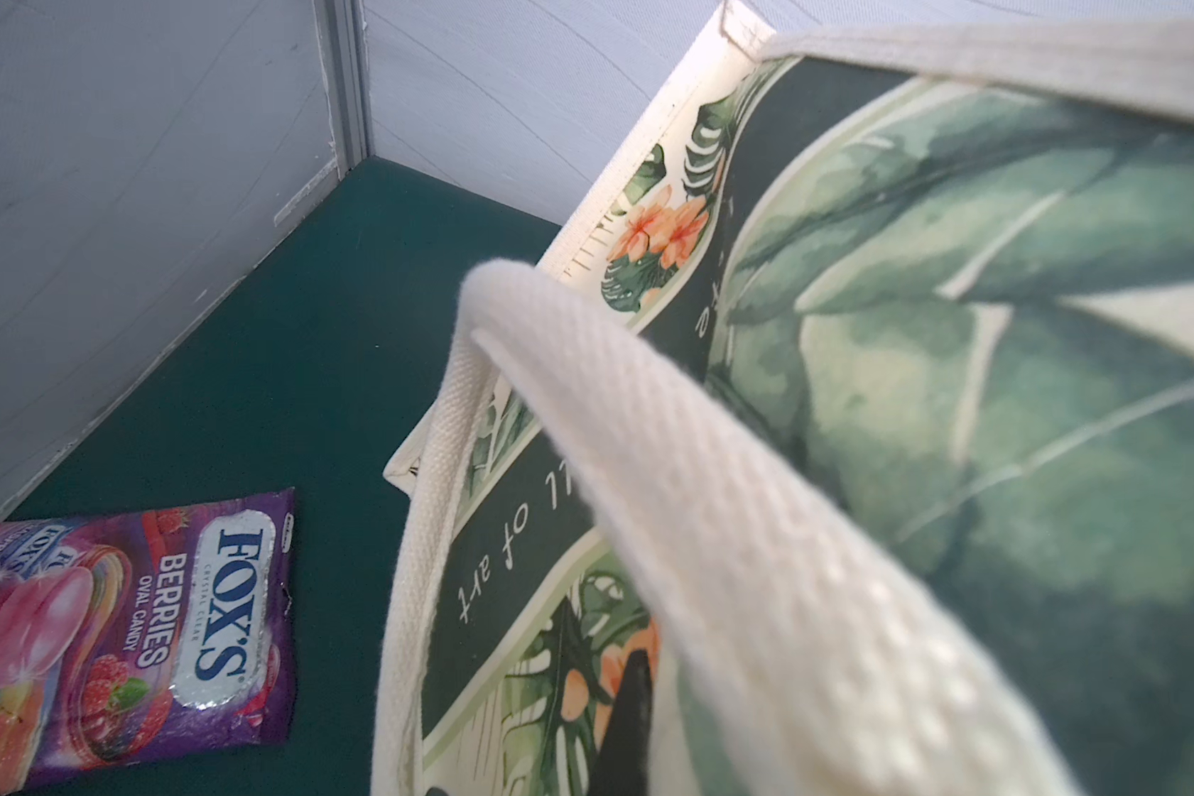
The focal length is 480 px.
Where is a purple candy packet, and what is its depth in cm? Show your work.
Location: (136, 651)
Edge pixels: (121, 515), (148, 760)
Span in the image = √((148 − 121)² + (760 − 515)²) = 246 px
Actual span ≈ 12.0 cm
Distance from the camera = focal length × actual span ÷ span in the image = 480 × 12.0 ÷ 246 = 23.4 cm
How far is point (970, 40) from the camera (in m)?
0.07
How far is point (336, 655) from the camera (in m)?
0.28
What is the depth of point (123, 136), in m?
0.31
